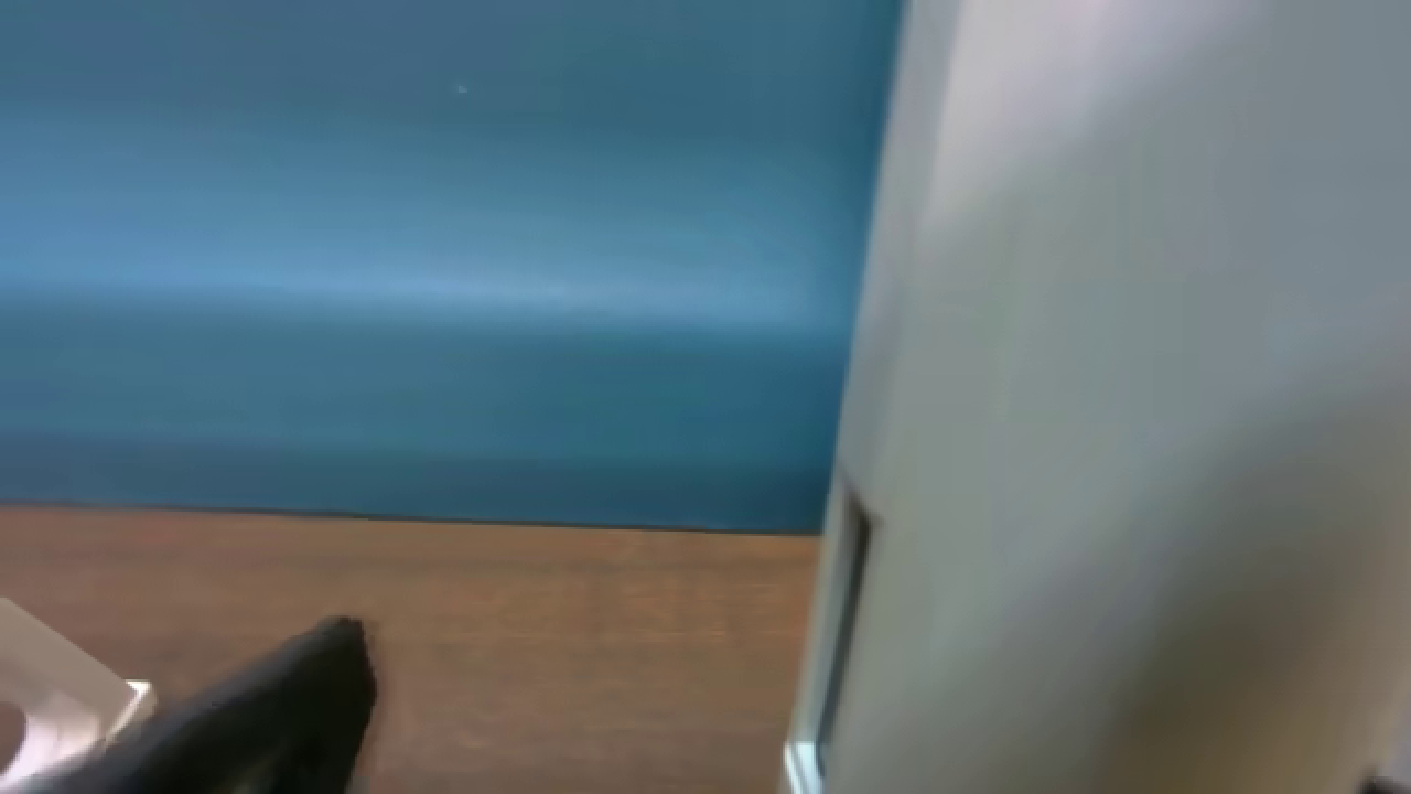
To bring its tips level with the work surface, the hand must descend 7.0 inches.
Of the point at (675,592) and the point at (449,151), the point at (449,151) is higher.
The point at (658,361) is 2.1 inches above the work surface.
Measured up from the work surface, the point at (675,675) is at 0.0 inches.
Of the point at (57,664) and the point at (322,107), the point at (57,664) is lower.
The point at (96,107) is 6.5 inches above the work surface.
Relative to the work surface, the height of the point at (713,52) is 8.2 inches.
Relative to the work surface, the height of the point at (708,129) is 6.9 inches.
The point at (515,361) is 2.0 inches above the work surface.
